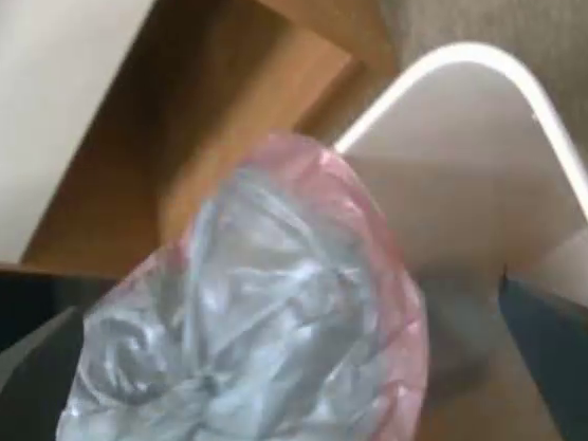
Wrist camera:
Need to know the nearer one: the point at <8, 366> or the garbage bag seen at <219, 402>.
The point at <8, 366>

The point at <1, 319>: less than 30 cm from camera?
No

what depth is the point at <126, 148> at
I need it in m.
Approx. 0.779 m

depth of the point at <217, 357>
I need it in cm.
Approx. 26.2 cm

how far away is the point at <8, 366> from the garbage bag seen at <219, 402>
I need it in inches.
Approx. 6.8 in

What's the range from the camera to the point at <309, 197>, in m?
Approx. 0.260 m

